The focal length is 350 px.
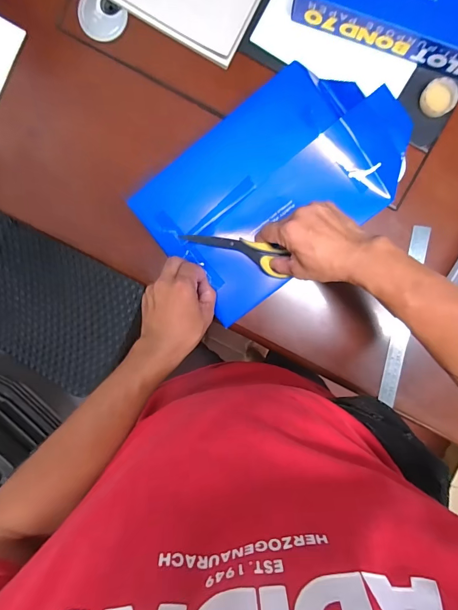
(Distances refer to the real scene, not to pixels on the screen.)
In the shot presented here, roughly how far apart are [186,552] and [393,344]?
441 mm

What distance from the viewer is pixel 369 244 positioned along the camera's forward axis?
359 mm

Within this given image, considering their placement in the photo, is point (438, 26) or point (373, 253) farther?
point (438, 26)

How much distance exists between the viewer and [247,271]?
0.48m

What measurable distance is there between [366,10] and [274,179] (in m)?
0.23

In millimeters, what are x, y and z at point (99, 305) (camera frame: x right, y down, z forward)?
(-322, 3, 883)

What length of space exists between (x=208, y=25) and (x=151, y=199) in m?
0.25

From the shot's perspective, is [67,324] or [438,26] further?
[67,324]

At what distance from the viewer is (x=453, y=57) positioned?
0.46m

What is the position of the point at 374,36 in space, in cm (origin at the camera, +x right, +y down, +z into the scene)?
(19.2, -35.3, 46.2)

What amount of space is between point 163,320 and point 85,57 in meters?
0.41

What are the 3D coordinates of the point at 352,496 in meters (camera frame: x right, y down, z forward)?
(0.079, 0.121, 0.213)

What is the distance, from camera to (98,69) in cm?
51.3

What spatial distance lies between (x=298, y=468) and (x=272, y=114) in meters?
0.42

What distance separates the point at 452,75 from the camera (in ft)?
1.56

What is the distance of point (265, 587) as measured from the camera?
0.17 metres

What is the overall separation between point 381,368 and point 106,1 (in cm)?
66.3

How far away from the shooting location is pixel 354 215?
0.46 meters

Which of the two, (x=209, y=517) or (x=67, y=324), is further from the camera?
(x=67, y=324)

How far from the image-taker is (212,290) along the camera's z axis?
45.3 centimetres

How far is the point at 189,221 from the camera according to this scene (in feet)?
1.56

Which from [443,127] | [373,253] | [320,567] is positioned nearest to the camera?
[320,567]

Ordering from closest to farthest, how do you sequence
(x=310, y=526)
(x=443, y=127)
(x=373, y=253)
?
(x=310, y=526), (x=373, y=253), (x=443, y=127)
